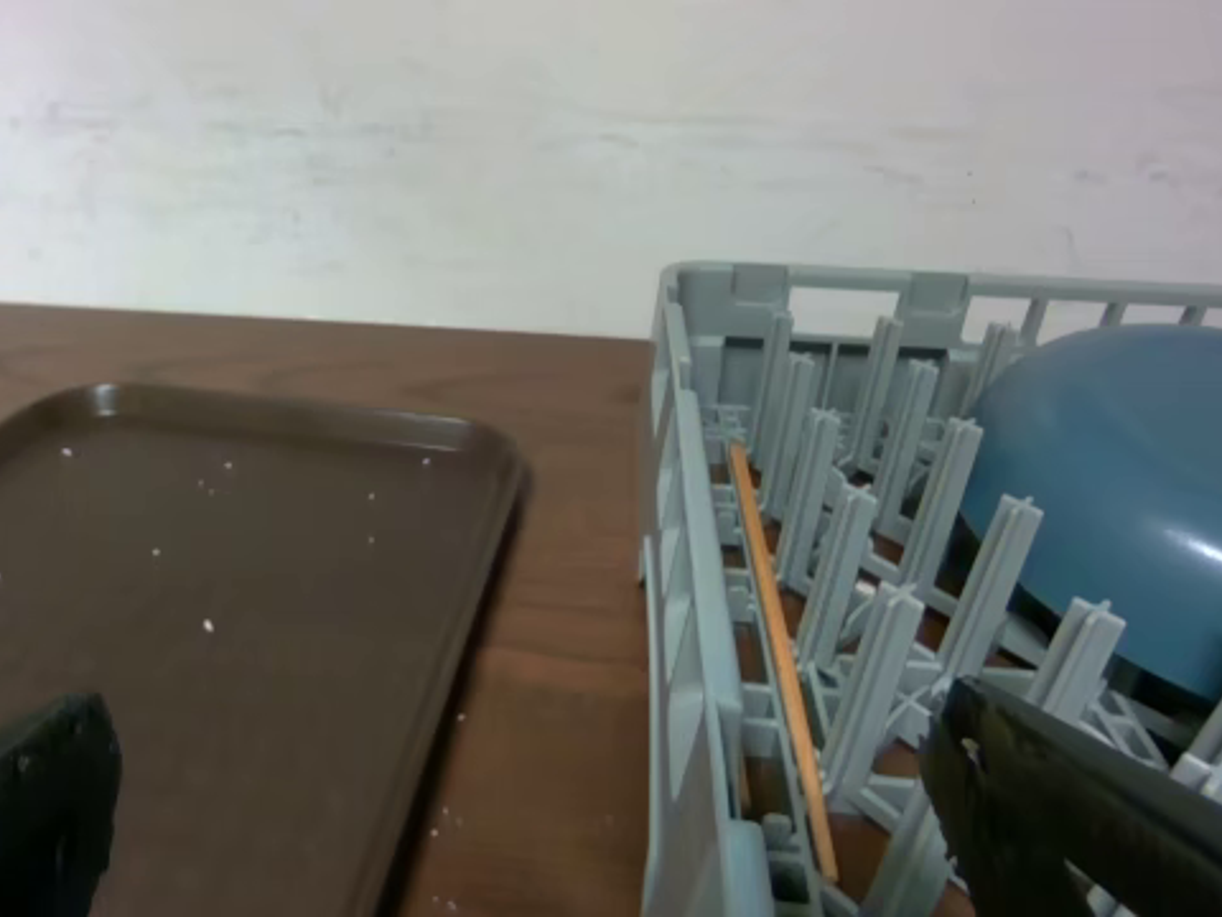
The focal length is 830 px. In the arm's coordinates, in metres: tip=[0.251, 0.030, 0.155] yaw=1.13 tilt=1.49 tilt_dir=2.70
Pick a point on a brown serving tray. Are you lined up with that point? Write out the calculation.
Brown serving tray: at (207, 556)
Going straight down, the gripper lands: below the picture
Offset right in the picture ≈ -0.144 m
Offset up in the picture ≈ 0.247 m
Picture right, in the arm's axes = (cos(yaw), sin(yaw)) = (cos(1.13), sin(1.13)) = (0.427, 0.904)
Picture up, in the arm's axes = (-sin(yaw), cos(yaw)) = (-0.904, 0.427)
Move = offset right × picture right + offset up × picture up = -0.144 × (0.427, 0.904) + 0.247 × (-0.904, 0.427) = (-0.285, -0.025) m
Target = tip + move = (0.251, 0.030) + (-0.285, -0.025) = (-0.034, 0.005) m
Distance to move = √((-0.285)² + (-0.025)²) = 0.286 m
Lined up (within 0.02 m)? 0.286 ≥ 0.02, so no
